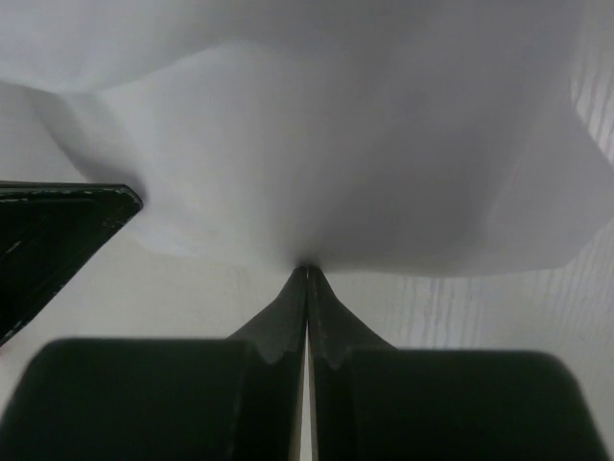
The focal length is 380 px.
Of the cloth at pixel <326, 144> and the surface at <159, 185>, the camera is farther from the surface at <159, 185>.
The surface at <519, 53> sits 12.4 cm from the camera.
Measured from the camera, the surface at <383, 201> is 16.9 cm away.
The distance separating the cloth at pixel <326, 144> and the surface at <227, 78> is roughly 5.2 cm.
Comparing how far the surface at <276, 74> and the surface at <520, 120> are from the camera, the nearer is the surface at <520, 120>.
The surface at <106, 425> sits 2.9 cm from the camera.
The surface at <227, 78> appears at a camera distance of 16.2 cm.
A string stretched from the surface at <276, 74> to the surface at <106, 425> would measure 14.9 cm.
